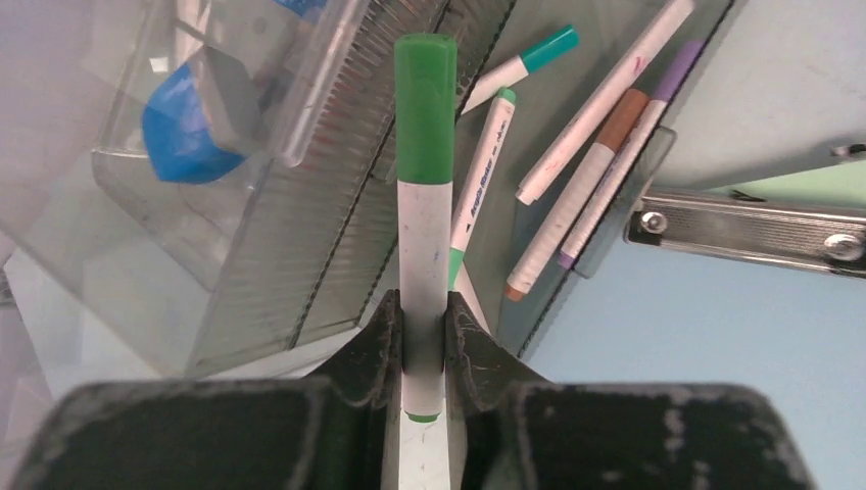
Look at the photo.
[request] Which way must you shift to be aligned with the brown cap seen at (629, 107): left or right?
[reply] It's right for the brown cap seen at (629, 107).
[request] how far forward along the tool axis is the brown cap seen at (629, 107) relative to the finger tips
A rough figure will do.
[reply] About 0.11 m, forward only.
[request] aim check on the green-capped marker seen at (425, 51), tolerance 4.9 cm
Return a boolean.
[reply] false
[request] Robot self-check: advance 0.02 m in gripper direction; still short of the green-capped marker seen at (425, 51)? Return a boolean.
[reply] false
